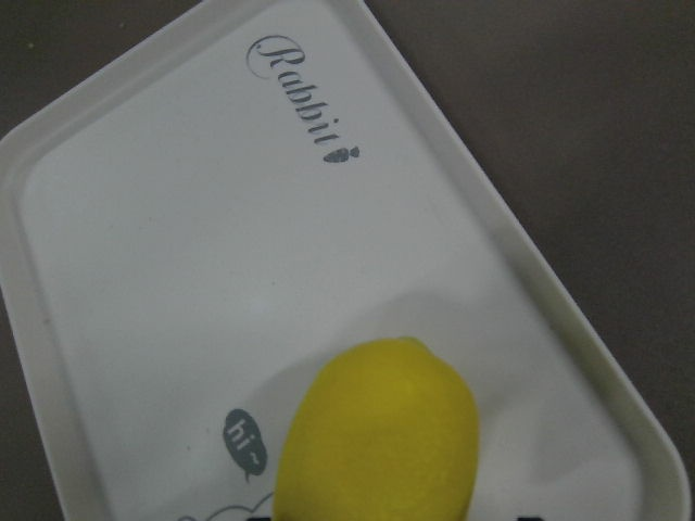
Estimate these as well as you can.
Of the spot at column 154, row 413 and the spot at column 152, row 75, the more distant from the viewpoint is the spot at column 152, row 75.
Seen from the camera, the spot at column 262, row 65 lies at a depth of 0.255 metres.
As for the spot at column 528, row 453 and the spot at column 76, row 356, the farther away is the spot at column 76, row 356.
